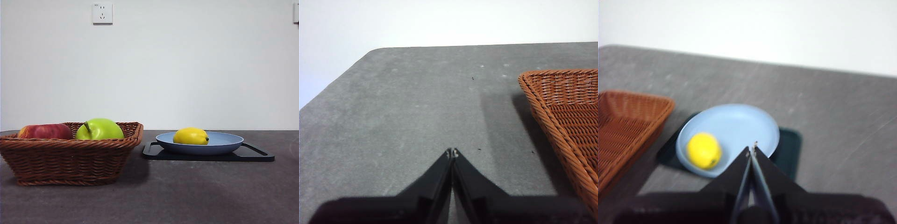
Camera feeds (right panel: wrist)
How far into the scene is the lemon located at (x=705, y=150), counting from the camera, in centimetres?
35.4 cm
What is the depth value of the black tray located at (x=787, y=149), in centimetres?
42.2 cm
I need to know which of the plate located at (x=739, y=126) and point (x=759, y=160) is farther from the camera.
The plate located at (x=739, y=126)
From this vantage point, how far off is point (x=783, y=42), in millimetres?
716 mm
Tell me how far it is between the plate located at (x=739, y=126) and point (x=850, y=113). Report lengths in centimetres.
28.0 cm
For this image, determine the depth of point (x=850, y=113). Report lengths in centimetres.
52.3 cm
